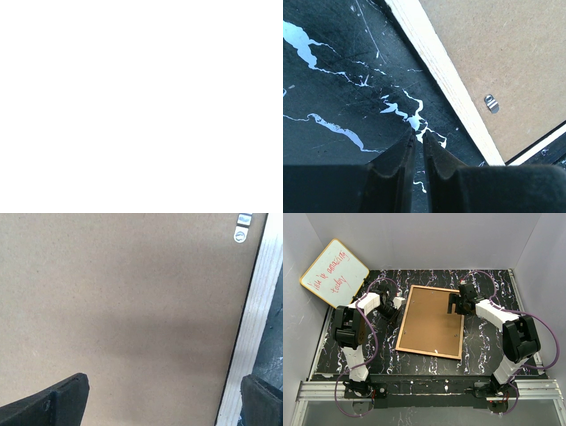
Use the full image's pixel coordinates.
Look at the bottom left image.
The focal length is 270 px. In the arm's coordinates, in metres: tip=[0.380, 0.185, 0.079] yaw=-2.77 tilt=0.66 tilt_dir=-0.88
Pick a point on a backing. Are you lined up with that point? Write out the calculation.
Backing: pixel (67, 288)
Going straight down, the gripper lands at: (184, 352)
Offset right in the image ≈ -0.089 m
Offset up in the image ≈ 0.047 m
Image right, in the arm's axes = (cos(yaw), sin(yaw)) = (cos(-2.77), sin(-2.77)) = (-0.932, -0.363)
Image up, in the arm's axes = (-sin(yaw), cos(yaw)) = (0.363, -0.932)
Move = offset right × image right + offset up × image up = -0.089 × (-0.932, -0.363) + 0.047 × (0.363, -0.932) = (0.100, -0.011) m
Goal = tip + move = (0.380, 0.185) + (0.100, -0.011) = (0.480, 0.174) m
Distance to move = √(0.100² + (-0.011)²) = 0.101 m
Lined up (within 0.02 m)? 0.101 ≥ 0.02, so no
